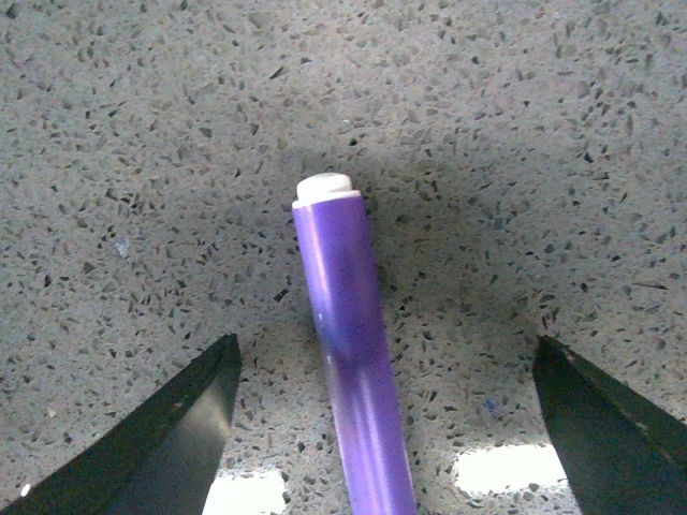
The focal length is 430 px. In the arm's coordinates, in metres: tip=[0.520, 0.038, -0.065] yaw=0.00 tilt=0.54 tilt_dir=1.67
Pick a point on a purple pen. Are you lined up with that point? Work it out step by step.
Purple pen: at (354, 366)
Where the gripper would land: (380, 353)
Offset right in the picture ≈ -0.006 m
Offset up in the picture ≈ -0.001 m
Picture right, in the arm's axes = (cos(yaw), sin(yaw)) = (cos(0.00), sin(0.00)) = (1.000, 0.000)
Picture up, in the arm's axes = (-sin(yaw), cos(yaw)) = (0.000, 1.000)
Move = offset right · picture right + offset up · picture up = -0.006 · (1.000, 0.000) + (-0.001) · (0.000, 1.000) = (-0.006, -0.001) m
New position = tip + move = (0.520, 0.038) + (-0.006, -0.001) = (0.514, 0.037) m
Distance to move = √((-0.006)² + (-0.001)²) = 0.006 m
Lined up (within 0.02 m)? 0.006 < 0.02, so yes
